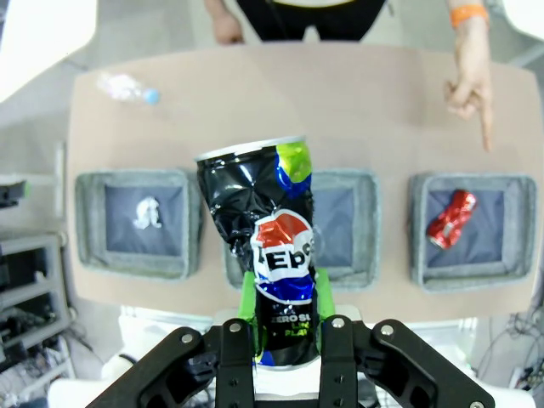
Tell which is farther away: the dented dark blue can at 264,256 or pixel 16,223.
Pixel 16,223
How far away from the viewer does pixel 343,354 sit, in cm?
8.8cm
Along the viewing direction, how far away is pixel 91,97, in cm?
66.9cm
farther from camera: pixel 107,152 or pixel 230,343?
Pixel 107,152
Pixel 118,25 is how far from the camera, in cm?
157.6cm
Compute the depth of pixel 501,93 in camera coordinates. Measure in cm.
54.8cm
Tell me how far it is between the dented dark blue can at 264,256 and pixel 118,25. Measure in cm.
211.3cm
